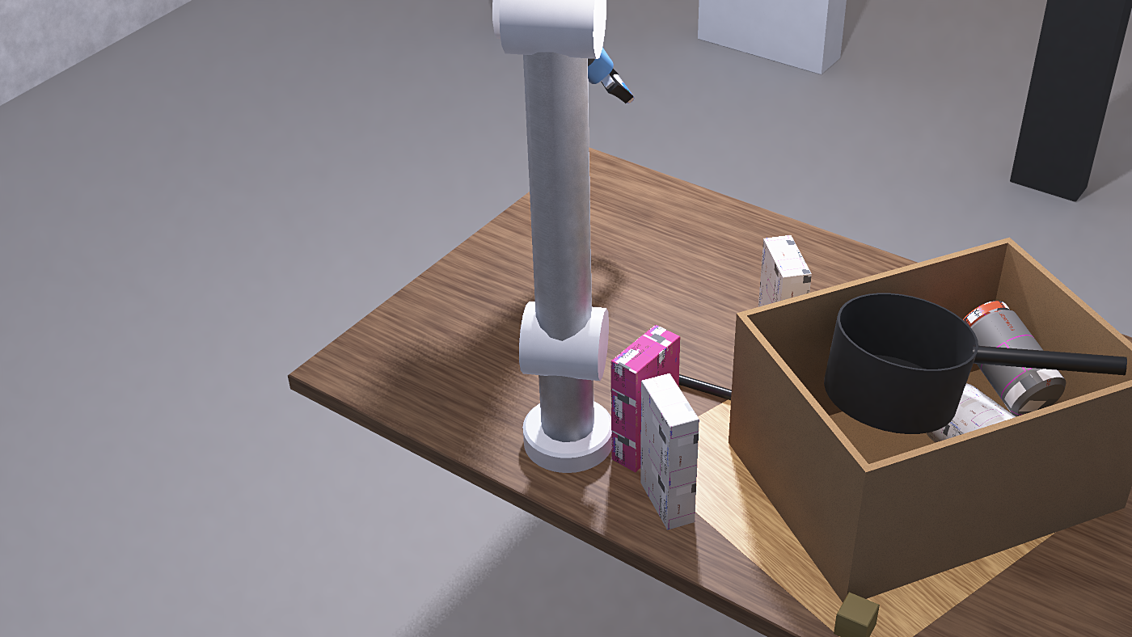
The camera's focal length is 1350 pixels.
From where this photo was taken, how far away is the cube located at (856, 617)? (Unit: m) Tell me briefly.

Depth: 1.52 m.

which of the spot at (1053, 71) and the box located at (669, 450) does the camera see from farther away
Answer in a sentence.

The more distant is the spot at (1053, 71).

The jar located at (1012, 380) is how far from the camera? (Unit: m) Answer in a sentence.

The camera is 1.63 m from the jar located at (1012, 380).

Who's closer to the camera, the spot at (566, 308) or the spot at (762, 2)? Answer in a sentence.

The spot at (566, 308) sits closer.

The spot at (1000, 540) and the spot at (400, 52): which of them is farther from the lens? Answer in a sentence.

The spot at (400, 52) is farther.

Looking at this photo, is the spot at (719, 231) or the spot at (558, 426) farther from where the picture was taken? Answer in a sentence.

I'd go with the spot at (719, 231).

